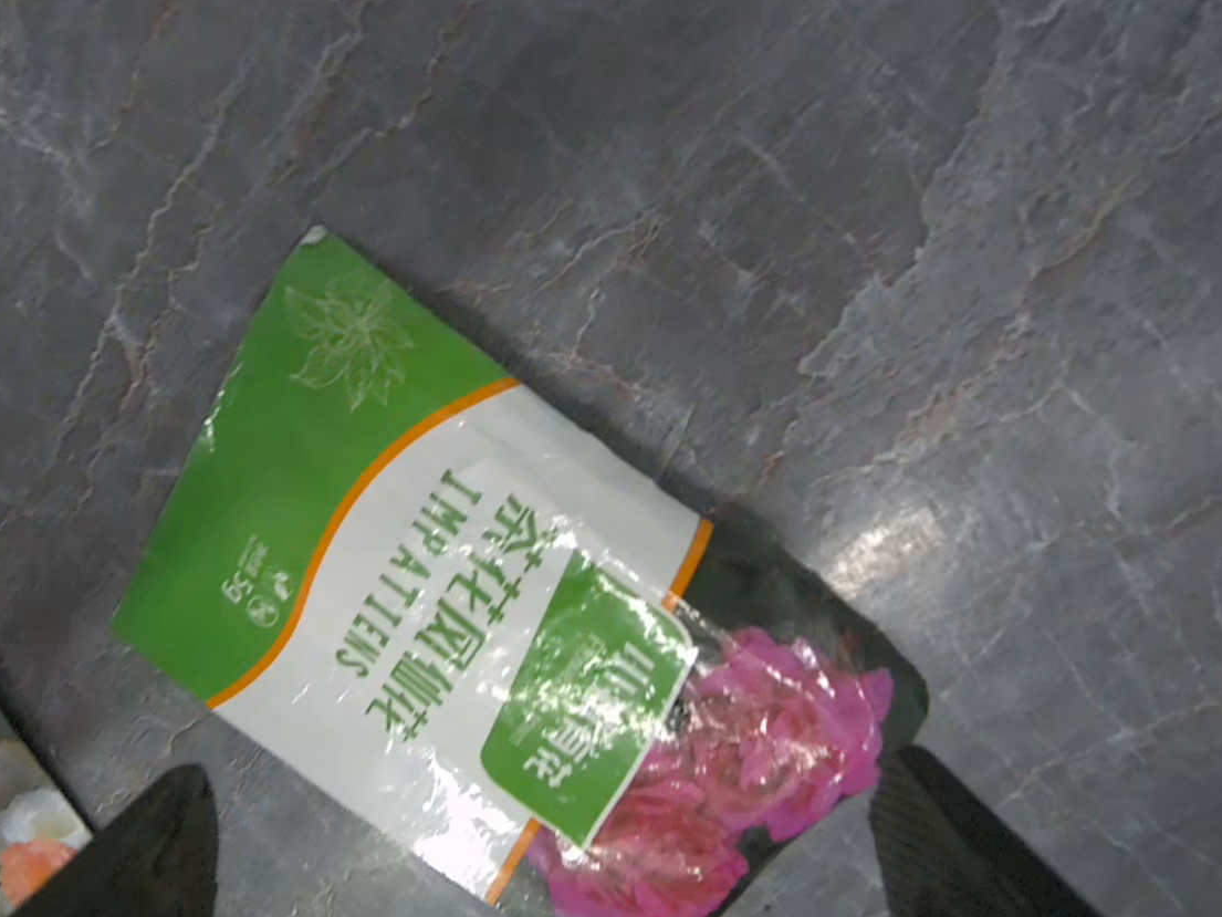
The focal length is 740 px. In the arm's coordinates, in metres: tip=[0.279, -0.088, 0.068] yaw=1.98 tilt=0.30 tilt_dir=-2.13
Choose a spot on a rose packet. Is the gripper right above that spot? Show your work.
Rose packet: pixel (559, 678)
Where the gripper would land: (590, 615)
Offset right in the picture ≈ -0.006 m
Offset up in the picture ≈ -0.014 m
Picture right, in the arm's axes = (cos(yaw), sin(yaw)) = (cos(1.98), sin(1.98)) = (-0.398, 0.917)
Picture up, in the arm's axes = (-sin(yaw), cos(yaw)) = (-0.917, -0.398)
Move = offset right * picture right + offset up * picture up = -0.006 * (-0.398, 0.917) + (-0.014) * (-0.917, -0.398) = (0.015, 0.000) m
Goal = tip + move = (0.279, -0.088) + (0.015, 0.000) = (0.294, -0.088) m
Distance to move = sqrt(0.015^2 + 0.000^2) = 0.015 m
Lined up (within 0.02 m)? 0.015 < 0.02, so yes
